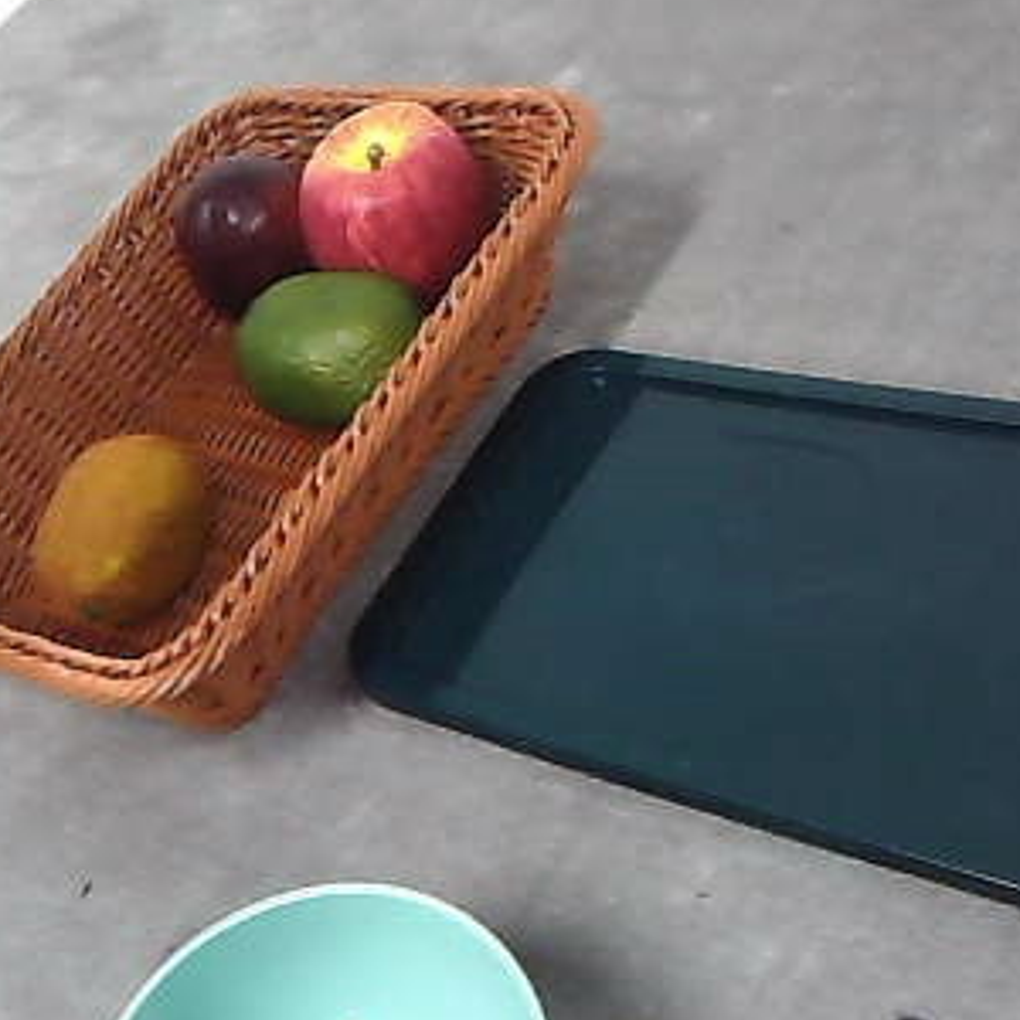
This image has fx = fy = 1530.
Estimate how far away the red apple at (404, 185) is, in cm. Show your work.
Actual size ≈ 6.0 cm
Edge pixels: (351, 266), (445, 124)
Size in pixels = √((445 - 351)² + (266 - 124)²) = 170 px
Depth = focal length · actual size / size in pixels = 1530 · 6.0 / 170 = 54.0 cm
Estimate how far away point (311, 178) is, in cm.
56.9
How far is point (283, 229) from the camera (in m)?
0.58
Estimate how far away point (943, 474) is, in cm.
46.8
